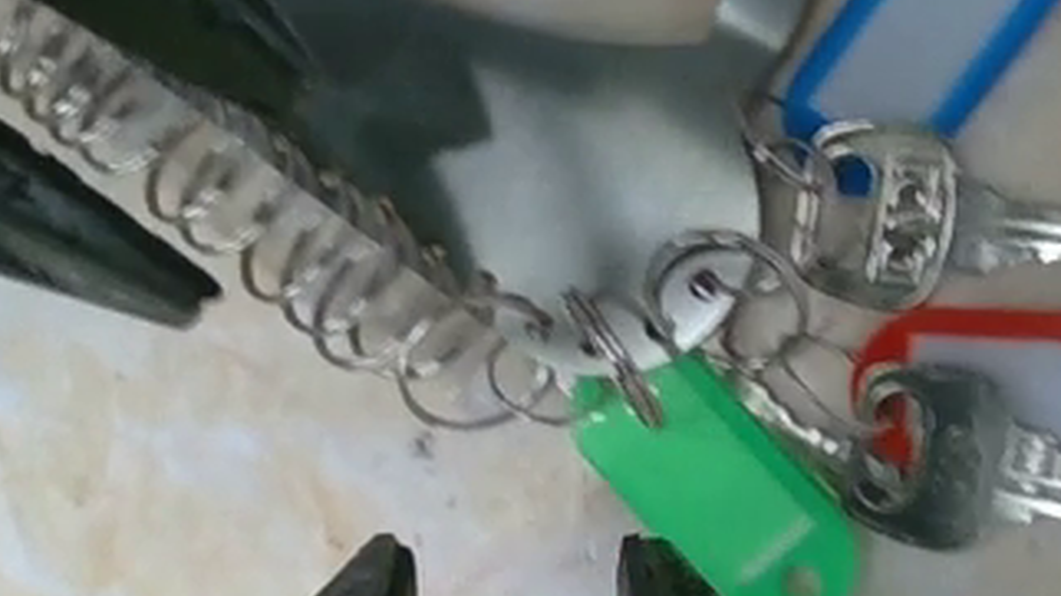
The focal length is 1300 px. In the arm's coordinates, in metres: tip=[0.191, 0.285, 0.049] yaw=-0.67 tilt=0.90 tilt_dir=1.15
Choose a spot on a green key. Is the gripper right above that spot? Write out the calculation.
Green key: at (713, 488)
Going straight down, the gripper lands at: (609, 521)
Gap right in the image ~ 0.016 m
Gap up in the image ~ 0.006 m
Image right, in the arm's axes = (cos(yaw), sin(yaw)) = (cos(-0.67), sin(-0.67)) = (0.784, -0.621)
Image up, in the arm's axes = (-sin(yaw), cos(yaw)) = (0.621, 0.784)
Move = gap right * image right + gap up * image up = 0.016 * (0.784, -0.621) + 0.006 * (0.621, 0.784) = (0.016, -0.005) m
New position = tip + move = (0.191, 0.285) + (0.016, -0.005) = (0.207, 0.280) m
Distance to move = sqrt(0.016**2 + (-0.005)**2) = 0.017 m
Lined up (within 0.02 m)? 0.017 < 0.02, so yes
